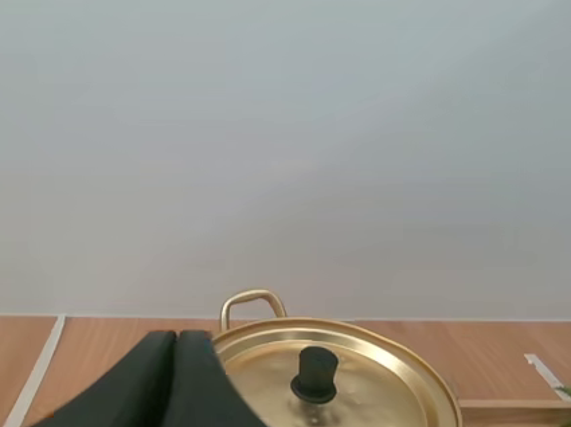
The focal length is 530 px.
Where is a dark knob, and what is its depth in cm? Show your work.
Pixel: (313, 386)
Edge pixels: (309, 402), (325, 349)
Size in pixels = √((325 - 309)² + (402 - 349)²) = 55 px
Actual size ≈ 3.2 cm
Depth = focal length · actual size / size in pixels = 530 · 3.2 / 55 = 30.8 cm
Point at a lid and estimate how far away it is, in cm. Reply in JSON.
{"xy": [340, 391], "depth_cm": 31.9}
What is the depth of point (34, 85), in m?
0.43
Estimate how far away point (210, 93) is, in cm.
44.3
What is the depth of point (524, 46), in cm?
43.5
